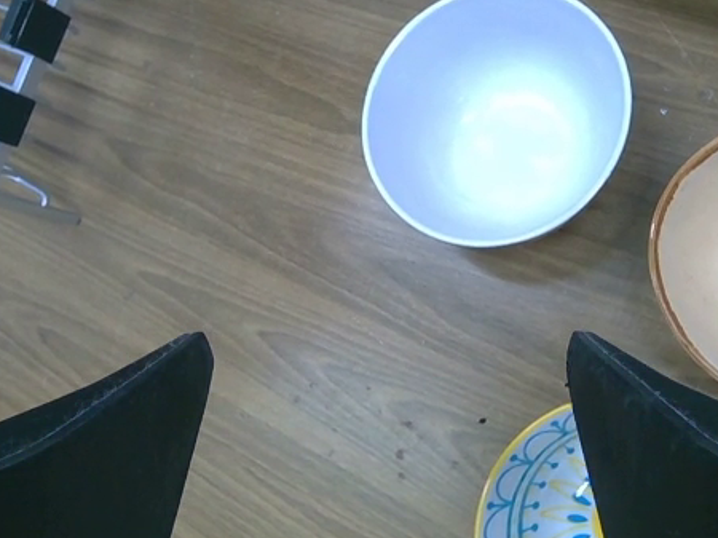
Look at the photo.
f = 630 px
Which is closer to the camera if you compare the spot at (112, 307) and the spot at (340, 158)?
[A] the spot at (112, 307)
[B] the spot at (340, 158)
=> B
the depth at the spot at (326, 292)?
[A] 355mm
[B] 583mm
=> A
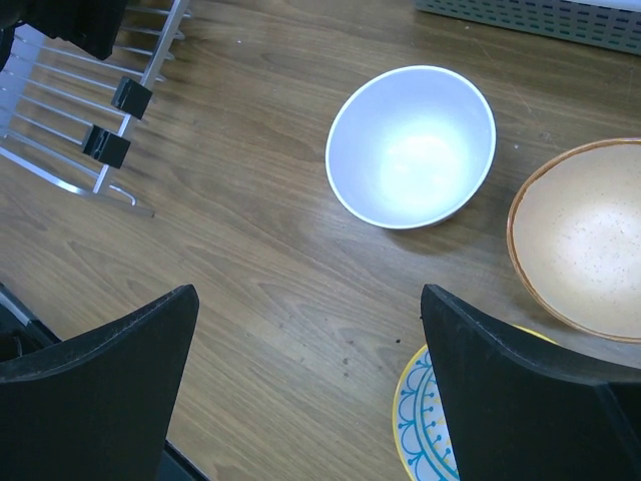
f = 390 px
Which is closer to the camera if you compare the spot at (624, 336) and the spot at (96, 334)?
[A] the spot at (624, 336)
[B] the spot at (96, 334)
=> B
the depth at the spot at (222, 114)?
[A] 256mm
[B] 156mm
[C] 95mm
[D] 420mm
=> D
